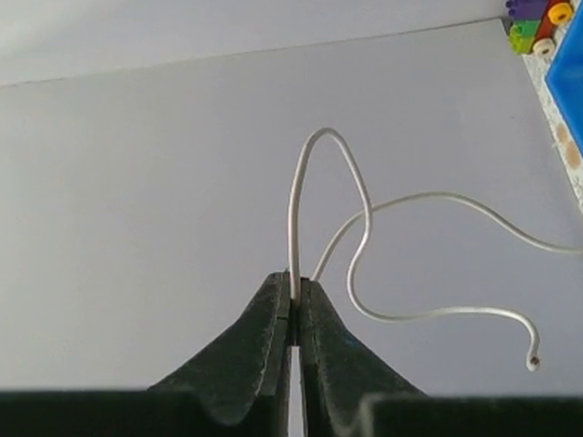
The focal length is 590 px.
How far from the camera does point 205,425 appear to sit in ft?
0.12

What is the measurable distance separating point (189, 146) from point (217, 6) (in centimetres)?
20.9

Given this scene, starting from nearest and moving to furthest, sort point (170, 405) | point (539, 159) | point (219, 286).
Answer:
1. point (170, 405)
2. point (219, 286)
3. point (539, 159)

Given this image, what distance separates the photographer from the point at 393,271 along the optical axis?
0.80 metres

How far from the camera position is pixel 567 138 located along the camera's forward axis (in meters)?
0.81

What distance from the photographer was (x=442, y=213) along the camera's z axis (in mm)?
832

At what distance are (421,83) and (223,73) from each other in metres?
0.32

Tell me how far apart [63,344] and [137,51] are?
453 mm

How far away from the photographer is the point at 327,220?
0.84m

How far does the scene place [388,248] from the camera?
2.675ft

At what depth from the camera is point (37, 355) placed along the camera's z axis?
0.78 metres

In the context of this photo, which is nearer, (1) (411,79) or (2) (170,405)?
(2) (170,405)

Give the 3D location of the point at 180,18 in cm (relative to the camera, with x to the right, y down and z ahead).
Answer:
(-16.3, -29.5, 86.1)

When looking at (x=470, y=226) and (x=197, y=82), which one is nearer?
(x=470, y=226)

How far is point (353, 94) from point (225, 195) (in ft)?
0.85

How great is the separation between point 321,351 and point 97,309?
0.76m

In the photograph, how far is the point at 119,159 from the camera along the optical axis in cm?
88.8

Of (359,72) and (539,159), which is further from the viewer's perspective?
(359,72)

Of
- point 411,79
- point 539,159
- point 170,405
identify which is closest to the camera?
point 170,405

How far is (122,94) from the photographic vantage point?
93.4 centimetres

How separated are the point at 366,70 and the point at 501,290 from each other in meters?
0.40

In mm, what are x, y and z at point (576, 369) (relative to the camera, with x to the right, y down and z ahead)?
(366, 194, 737)

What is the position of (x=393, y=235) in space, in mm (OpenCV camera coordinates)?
(144, 24, 823)
